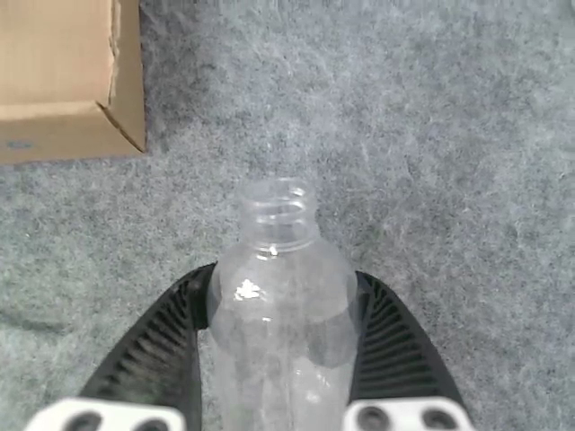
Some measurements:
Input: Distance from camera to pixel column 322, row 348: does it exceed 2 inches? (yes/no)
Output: yes
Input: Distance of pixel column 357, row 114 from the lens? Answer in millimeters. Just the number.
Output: 205
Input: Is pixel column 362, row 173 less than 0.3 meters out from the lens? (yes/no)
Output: yes
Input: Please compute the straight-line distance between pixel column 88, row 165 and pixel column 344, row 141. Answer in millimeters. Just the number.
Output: 121
